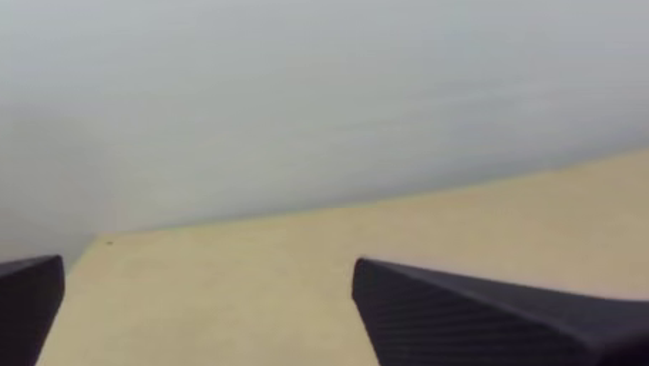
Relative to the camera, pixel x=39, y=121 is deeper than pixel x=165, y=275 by 0.126 meters.
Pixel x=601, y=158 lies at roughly 0.525 meters from the camera.
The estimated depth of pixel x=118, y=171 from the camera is 0.549 meters.
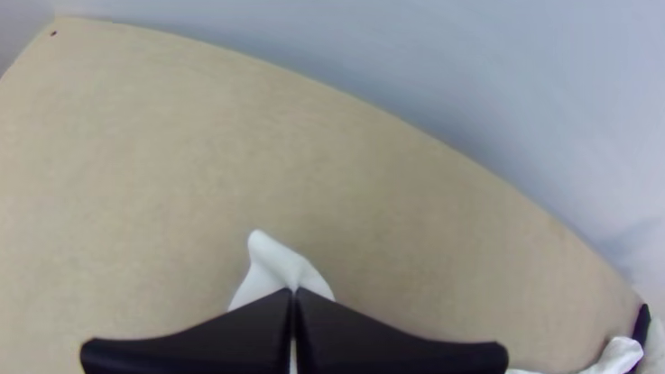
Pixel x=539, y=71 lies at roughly 0.201 meters from the camera.
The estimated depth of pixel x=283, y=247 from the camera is 0.179 meters.
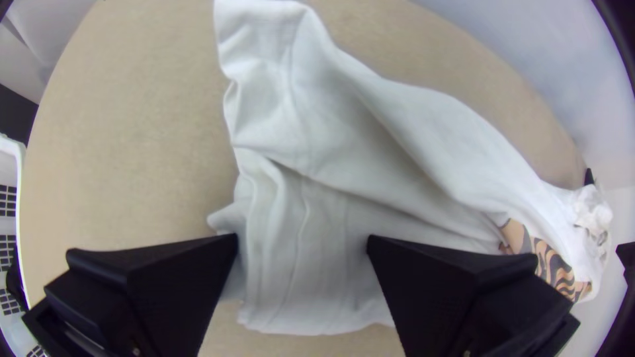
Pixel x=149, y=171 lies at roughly 0.115 meters from the camera.
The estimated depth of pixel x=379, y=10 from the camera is 0.147 meters.
